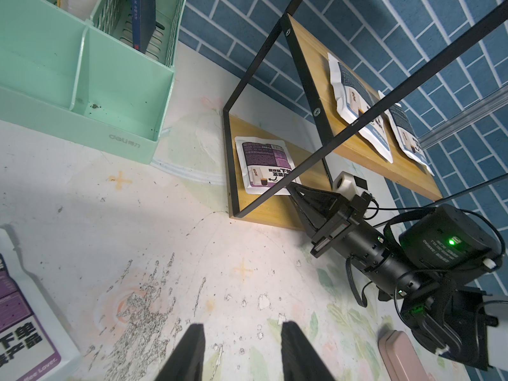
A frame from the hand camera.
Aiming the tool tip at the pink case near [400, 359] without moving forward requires 27.1cm to the right and 29.6cm down.
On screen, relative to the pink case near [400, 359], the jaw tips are higher.
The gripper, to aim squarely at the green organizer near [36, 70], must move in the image up.
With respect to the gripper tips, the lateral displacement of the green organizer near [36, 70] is 21.2cm to the left.
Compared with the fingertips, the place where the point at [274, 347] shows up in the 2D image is lower.
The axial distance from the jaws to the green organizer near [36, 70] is 19.3cm.
